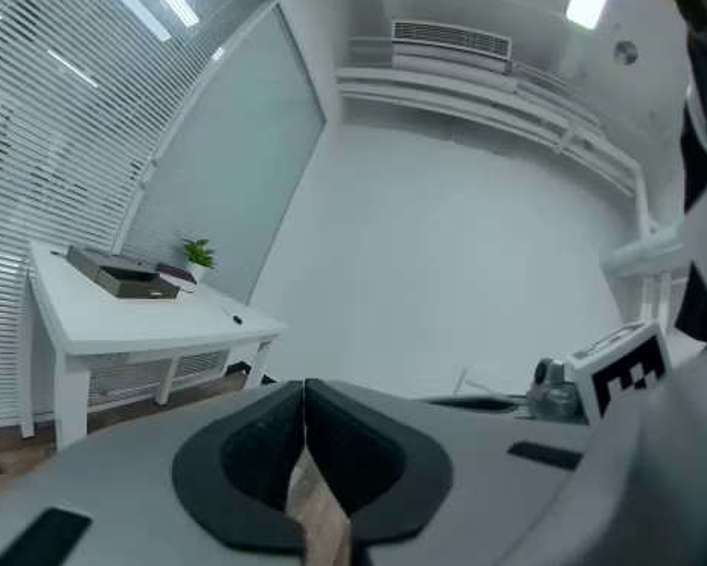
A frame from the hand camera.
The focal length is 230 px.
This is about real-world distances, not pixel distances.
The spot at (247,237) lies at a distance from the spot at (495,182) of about 2.11 m.
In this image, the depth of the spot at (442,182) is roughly 1.85 m.
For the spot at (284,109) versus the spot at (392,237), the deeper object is the spot at (392,237).
